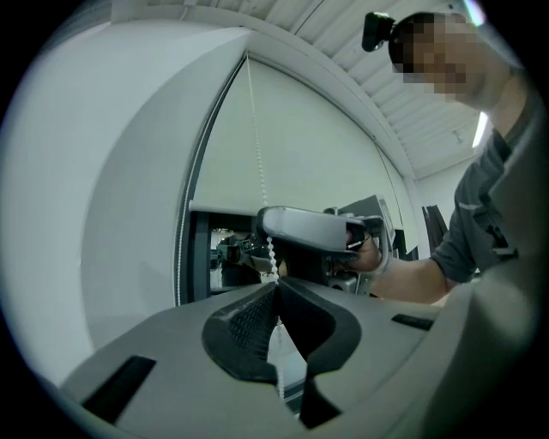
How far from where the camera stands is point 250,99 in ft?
1.26

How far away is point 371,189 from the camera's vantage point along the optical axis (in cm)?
68.3

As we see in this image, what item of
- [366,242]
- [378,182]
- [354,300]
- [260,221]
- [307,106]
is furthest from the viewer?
[378,182]

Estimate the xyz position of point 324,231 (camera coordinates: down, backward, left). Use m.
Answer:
(0.010, -0.107, -0.042)

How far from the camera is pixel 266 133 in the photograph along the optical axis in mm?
371

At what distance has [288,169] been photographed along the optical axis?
1.226ft

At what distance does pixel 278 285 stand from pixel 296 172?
13.96 inches

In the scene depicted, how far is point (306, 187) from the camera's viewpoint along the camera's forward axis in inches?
15.36

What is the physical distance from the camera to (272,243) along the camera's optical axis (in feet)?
0.36

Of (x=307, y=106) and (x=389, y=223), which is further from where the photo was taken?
(x=307, y=106)

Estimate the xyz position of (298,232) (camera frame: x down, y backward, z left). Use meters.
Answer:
(0.011, -0.101, -0.019)

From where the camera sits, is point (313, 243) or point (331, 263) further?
point (331, 263)

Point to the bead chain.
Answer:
(256,131)

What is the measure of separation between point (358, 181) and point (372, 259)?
63.6 cm

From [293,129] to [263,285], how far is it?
1.784 ft

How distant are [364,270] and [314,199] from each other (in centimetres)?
28.7

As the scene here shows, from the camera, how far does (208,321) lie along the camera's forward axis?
0.160 ft

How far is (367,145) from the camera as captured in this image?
0.99 m
